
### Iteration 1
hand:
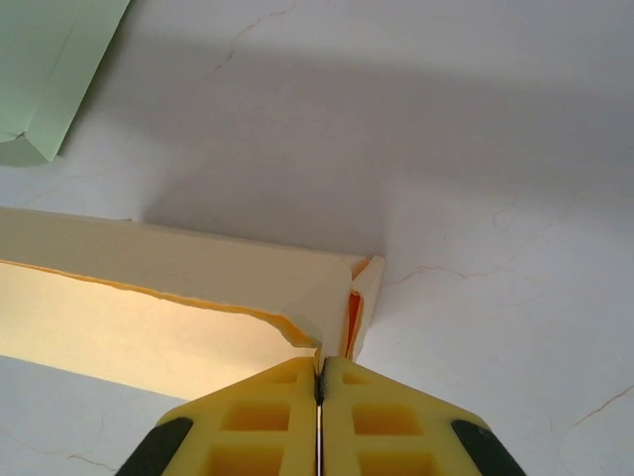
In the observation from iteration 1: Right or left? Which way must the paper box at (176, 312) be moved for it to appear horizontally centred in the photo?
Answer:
right

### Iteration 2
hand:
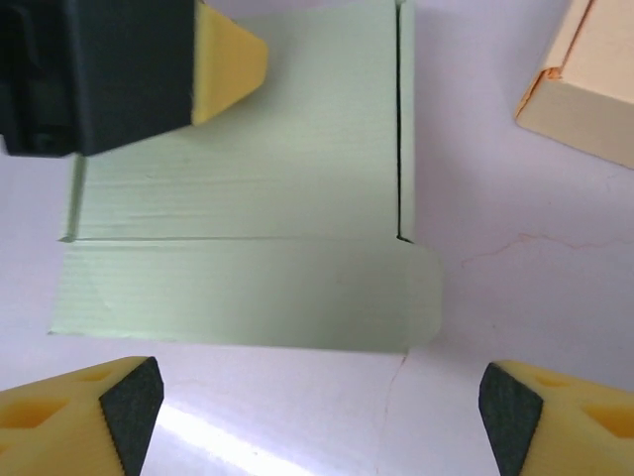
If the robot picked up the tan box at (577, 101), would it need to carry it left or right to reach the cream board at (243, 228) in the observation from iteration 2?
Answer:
left
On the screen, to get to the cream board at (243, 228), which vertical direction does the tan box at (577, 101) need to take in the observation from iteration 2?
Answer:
down
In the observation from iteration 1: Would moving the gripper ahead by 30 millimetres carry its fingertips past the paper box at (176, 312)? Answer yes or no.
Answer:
yes
